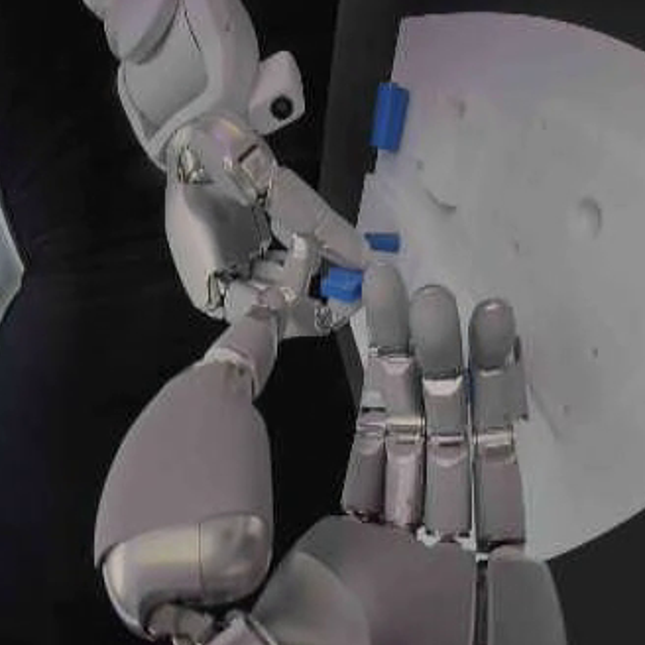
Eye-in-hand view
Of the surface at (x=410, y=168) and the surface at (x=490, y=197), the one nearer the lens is the surface at (x=490, y=197).
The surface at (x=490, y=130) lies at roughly 14 centimetres from the camera.
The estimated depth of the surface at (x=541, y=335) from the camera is 11 centimetres.
